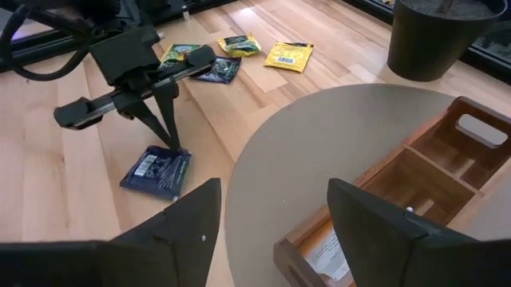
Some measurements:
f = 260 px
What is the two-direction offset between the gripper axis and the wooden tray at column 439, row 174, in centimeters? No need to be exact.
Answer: right 16 cm / down 5 cm
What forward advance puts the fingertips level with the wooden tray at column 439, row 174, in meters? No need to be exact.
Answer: 0.12 m
